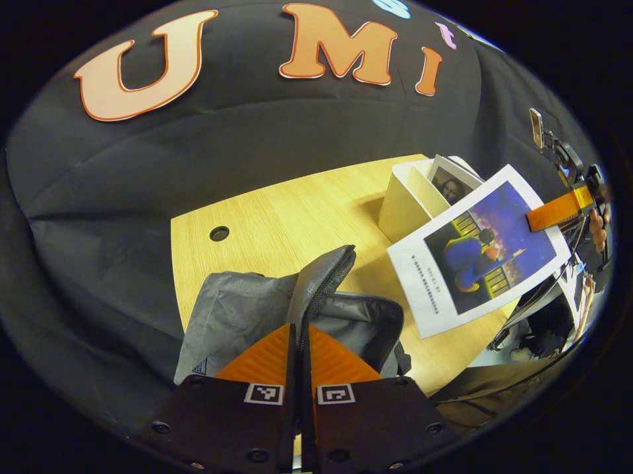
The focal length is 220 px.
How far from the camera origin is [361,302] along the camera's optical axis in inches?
15.32

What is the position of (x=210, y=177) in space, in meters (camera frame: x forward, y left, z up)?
(0.525, 0.298, 0.197)

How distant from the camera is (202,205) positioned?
23.20 inches

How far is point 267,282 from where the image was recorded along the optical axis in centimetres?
41.1

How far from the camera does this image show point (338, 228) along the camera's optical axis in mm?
577

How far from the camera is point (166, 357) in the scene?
398mm

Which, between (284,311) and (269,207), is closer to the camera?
(284,311)

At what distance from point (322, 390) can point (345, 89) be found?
704 mm

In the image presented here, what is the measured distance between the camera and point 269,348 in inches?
4.02

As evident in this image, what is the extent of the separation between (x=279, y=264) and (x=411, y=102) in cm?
79.4

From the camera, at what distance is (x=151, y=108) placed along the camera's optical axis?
26.7cm

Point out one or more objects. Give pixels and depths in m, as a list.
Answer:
- bag (244, 309): 0.369 m

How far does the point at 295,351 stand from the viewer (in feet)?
0.34

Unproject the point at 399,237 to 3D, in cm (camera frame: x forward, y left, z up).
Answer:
(52.4, -21.9, -0.2)

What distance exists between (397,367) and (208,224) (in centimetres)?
63.3

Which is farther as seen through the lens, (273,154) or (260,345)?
(273,154)

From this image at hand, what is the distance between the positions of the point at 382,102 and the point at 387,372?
2.769 ft

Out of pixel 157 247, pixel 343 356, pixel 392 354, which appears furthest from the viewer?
pixel 157 247
